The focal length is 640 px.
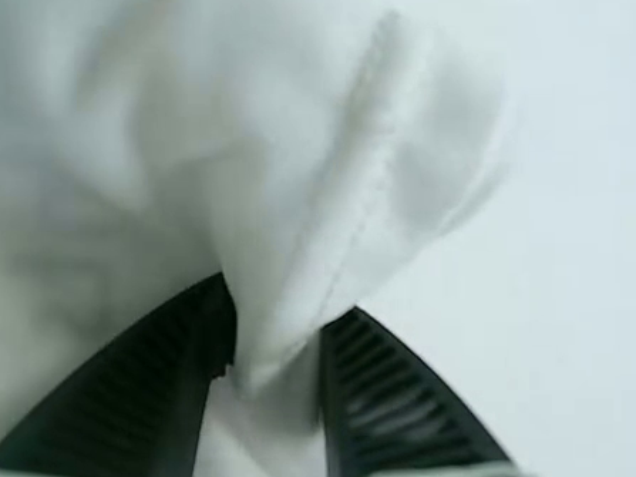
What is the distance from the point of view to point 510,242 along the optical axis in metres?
0.269

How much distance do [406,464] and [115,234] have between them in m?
0.109

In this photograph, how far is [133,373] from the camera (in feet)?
0.333

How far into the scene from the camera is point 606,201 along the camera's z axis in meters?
0.305

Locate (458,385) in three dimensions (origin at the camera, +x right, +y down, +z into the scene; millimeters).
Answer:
(52, 54, 245)

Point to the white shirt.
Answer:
(110, 108)

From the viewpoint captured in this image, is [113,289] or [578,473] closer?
[113,289]

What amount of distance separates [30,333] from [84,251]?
0.025 m

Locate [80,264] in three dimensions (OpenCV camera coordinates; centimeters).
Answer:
(-6.3, 0.7, 16.9)

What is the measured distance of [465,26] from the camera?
0.273 meters

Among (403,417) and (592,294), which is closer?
(403,417)

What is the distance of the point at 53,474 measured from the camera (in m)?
0.082

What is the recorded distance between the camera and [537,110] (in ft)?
0.947

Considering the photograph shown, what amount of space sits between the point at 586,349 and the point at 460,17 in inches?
5.99

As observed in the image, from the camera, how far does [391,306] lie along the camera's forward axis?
233 mm

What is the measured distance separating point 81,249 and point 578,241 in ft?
0.710

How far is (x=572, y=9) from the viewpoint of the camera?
312 mm

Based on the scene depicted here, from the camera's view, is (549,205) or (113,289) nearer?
(113,289)
